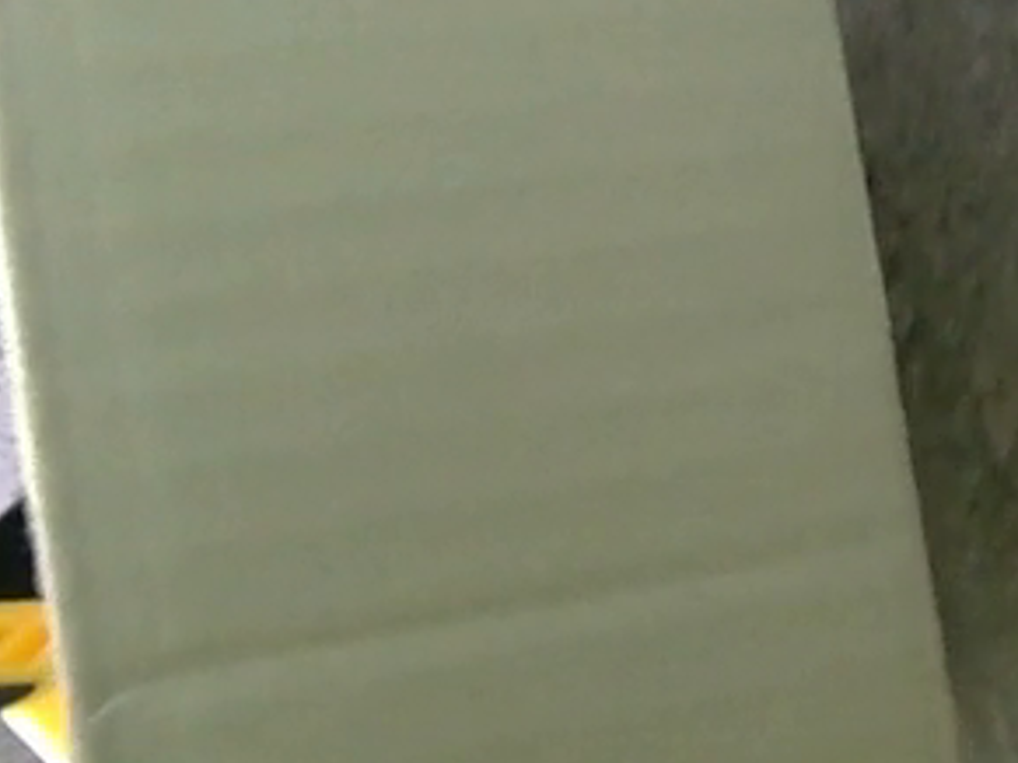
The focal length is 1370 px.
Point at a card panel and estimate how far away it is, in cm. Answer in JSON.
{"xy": [432, 390], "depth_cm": 6.0}
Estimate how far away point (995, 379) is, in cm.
9.9
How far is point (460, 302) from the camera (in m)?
0.060
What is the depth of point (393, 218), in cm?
6.0
